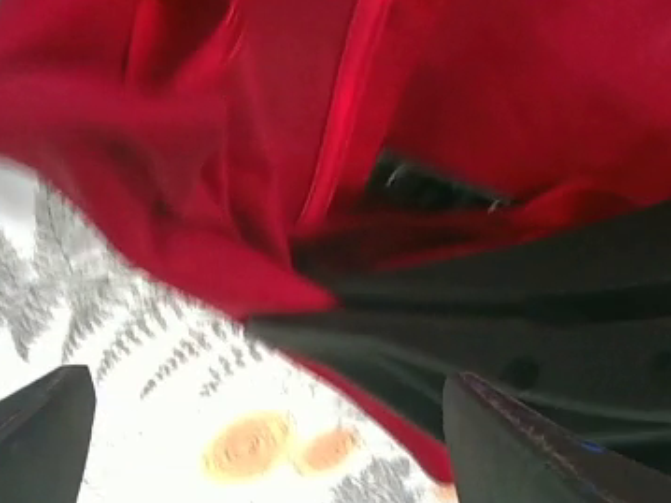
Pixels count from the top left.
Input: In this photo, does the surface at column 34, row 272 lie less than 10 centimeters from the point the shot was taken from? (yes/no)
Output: no
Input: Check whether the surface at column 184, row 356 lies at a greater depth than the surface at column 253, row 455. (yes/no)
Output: no
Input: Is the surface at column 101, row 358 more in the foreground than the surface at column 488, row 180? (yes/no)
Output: yes
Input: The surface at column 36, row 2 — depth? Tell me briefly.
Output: Around 13.8 centimeters.
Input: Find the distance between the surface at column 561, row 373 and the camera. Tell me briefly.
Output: I'd estimate 16.9 centimeters.
